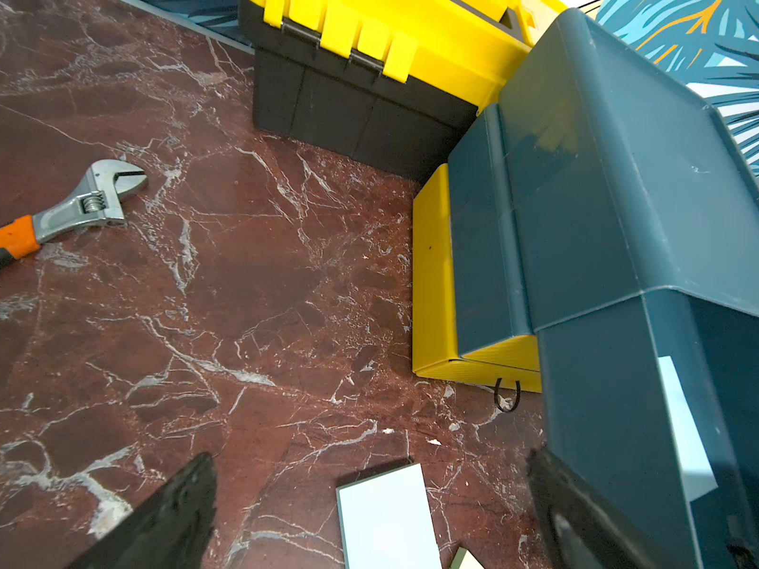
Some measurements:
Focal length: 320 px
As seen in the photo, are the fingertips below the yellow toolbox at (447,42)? yes
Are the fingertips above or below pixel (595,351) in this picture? below
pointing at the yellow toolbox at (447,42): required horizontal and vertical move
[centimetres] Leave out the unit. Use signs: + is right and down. (+6.3, -13.6)
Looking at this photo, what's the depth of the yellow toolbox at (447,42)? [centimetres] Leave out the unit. 26.4
